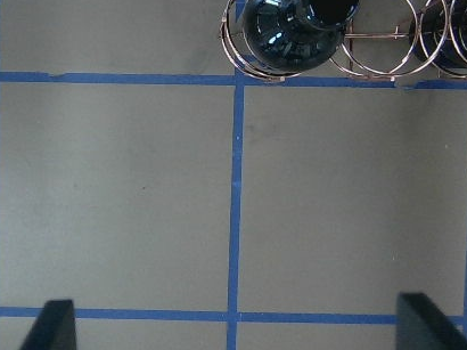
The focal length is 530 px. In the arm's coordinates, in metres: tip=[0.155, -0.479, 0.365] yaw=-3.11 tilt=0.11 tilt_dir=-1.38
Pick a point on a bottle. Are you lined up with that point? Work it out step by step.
Bottle: at (297, 14)
Going straight down, the gripper lands at: (212, 176)
Offset right in the picture ≈ 0.045 m
Offset up in the picture ≈ 0.116 m
Picture right, in the arm's axes = (cos(yaw), sin(yaw)) = (cos(-3.11), sin(-3.11)) = (-1.000, -0.032)
Picture up, in the arm's axes = (-sin(yaw), cos(yaw)) = (0.032, -1.000)
Move = offset right × picture right + offset up × picture up = 0.045 × (-1.000, -0.032) + 0.116 × (0.032, -1.000) = (-0.041, -0.117) m
Goal = tip + move = (0.155, -0.479) + (-0.041, -0.117) = (0.114, -0.596) m
Length of the move = √((-0.041)² + (-0.117)²) = 0.124 m
Lined up (within 0.02 m)? 0.124 ≥ 0.02, so no
